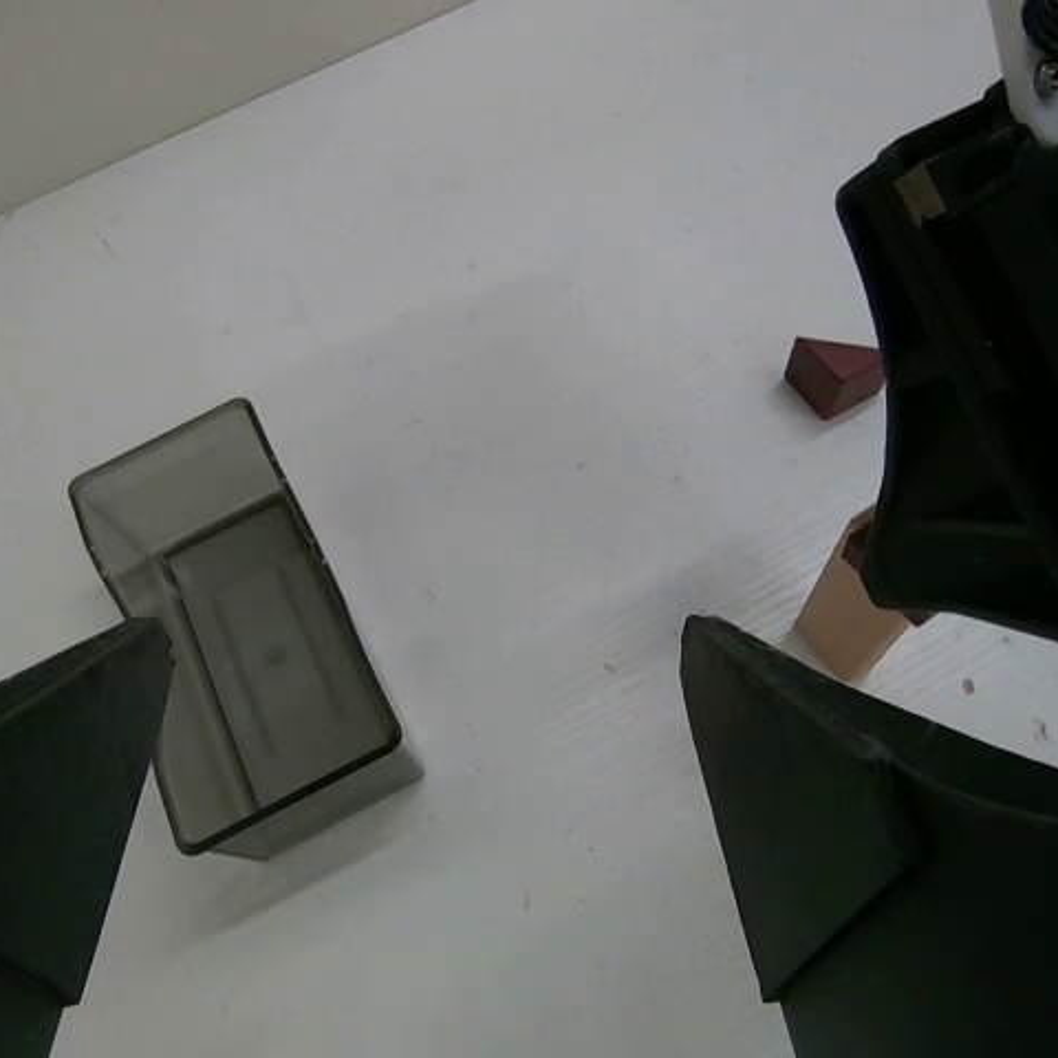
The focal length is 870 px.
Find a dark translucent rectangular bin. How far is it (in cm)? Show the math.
Location: (281, 737)
Opposite edges: (136, 447), (312, 835)
Apparent size = sqrt((312 - 136)^2 + (835 - 447)^2) = 426 px
Actual size ≈ 16.4 cm
Depth = focal length * actual size / apparent size = 870 * 16.4 / 426 = 33.5 cm
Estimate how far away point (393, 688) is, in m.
0.351
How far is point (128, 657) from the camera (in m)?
0.135
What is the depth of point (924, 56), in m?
0.460
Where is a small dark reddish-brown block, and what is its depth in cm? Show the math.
Location: (834, 375)
Opposite edges: (828, 420), (839, 343)
Apparent size = sqrt((839 - 828)^2 + (420 - 343)^2) = 78 px
Actual size ≈ 3.3 cm
Depth = focal length * actual size / apparent size = 870 * 3.3 / 78 = 36.8 cm
